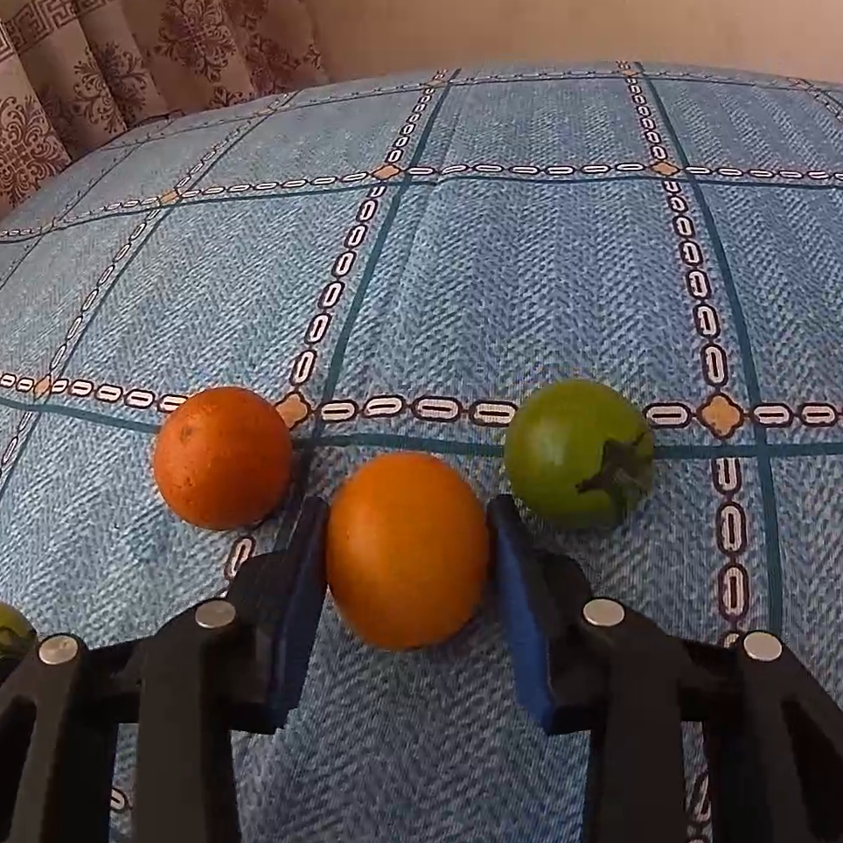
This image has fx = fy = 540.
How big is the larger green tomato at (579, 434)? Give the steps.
Real size ≈ 3.4 cm
Opposite edges: (576, 530), (581, 379)
Size in the image = √((581 - 576)² + (530 - 379)²) = 151 px
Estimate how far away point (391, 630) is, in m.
0.101
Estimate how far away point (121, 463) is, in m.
0.165
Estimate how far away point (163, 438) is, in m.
0.134
